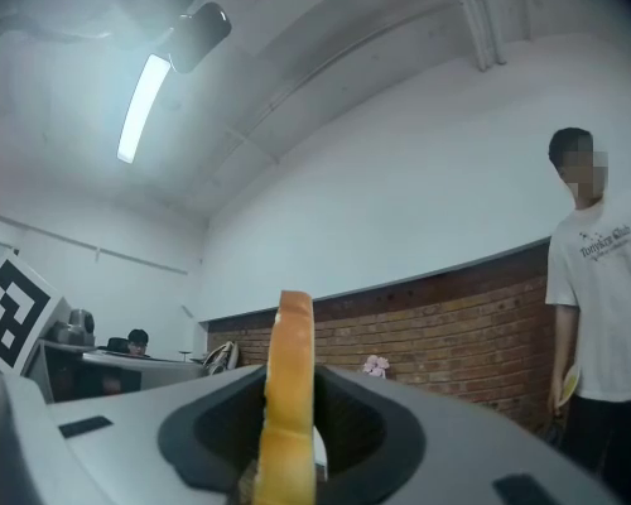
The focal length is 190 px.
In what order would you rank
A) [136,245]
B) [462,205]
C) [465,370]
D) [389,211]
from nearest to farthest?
[465,370]
[462,205]
[389,211]
[136,245]

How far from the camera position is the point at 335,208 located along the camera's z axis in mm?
1343

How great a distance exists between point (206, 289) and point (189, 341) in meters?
0.726

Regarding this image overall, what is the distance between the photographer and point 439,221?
906 mm

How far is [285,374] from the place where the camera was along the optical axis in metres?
0.088

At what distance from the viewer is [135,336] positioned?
1150mm

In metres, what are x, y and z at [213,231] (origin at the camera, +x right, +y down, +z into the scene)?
(-1.480, -0.331, 2.587)

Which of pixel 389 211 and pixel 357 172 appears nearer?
pixel 389 211

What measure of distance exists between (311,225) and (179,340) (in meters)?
2.172

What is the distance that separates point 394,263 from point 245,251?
4.740 ft

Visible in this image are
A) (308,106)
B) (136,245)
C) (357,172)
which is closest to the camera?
(357,172)

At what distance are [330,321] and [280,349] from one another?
1228 mm

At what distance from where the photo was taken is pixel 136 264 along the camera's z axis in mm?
1805

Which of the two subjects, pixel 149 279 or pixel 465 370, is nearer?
pixel 465 370

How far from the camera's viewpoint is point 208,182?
2.223 metres

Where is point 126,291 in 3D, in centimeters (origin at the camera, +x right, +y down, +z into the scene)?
(-220.6, 39.2, 161.1)

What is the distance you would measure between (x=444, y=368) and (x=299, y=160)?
6.476 feet

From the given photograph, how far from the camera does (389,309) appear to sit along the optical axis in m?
1.041

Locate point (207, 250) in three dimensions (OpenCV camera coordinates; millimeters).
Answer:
(-1558, -53, 2529)

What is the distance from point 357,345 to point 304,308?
113.3cm

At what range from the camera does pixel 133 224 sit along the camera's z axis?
74.42 inches

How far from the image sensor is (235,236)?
211.1cm

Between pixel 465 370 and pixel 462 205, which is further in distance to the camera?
pixel 462 205
